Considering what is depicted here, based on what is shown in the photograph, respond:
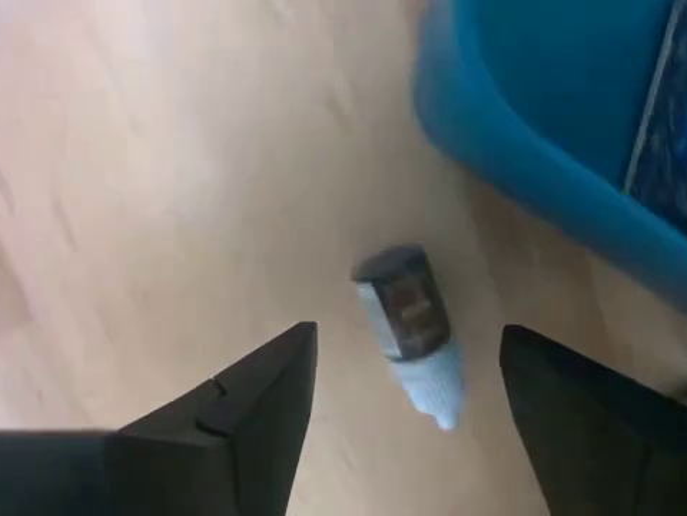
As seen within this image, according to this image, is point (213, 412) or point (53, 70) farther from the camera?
point (53, 70)

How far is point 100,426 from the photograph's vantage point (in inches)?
4.95

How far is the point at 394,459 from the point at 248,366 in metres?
0.07

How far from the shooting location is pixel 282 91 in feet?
0.38

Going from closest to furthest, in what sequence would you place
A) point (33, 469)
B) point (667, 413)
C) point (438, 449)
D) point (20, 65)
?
point (33, 469)
point (667, 413)
point (20, 65)
point (438, 449)

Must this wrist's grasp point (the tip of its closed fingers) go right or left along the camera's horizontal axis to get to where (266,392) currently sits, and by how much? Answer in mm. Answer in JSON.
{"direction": "left", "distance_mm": 30}

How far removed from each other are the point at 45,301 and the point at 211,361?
43 millimetres

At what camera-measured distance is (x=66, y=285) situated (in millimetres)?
119

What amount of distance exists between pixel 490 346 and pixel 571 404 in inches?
2.23

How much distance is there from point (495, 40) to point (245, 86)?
0.208 feet

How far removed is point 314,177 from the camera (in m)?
0.12

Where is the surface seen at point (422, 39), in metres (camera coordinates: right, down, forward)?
(0.020, -0.054, 0.113)

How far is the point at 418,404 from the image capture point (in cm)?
13.0

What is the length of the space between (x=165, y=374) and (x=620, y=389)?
106 millimetres

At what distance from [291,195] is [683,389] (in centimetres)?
13.3

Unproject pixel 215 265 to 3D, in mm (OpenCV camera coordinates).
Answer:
(-32, 2, 121)

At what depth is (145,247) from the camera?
11.9 cm

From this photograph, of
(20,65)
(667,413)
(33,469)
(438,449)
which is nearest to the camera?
(33,469)

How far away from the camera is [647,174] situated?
110 millimetres

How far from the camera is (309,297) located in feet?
0.41

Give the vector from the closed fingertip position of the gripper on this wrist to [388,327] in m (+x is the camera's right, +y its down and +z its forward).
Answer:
(-0.006, -0.001, 0.011)

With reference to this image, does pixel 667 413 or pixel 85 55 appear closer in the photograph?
pixel 667 413

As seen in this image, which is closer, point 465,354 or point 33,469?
point 33,469

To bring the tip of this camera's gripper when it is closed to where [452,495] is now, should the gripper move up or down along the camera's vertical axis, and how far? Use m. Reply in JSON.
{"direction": "down", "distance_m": 0.052}

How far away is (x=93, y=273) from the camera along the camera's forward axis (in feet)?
0.39

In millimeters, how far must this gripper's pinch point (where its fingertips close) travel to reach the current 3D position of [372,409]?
34

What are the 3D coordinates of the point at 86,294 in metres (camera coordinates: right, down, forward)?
(-0.064, 0.009, 0.120)
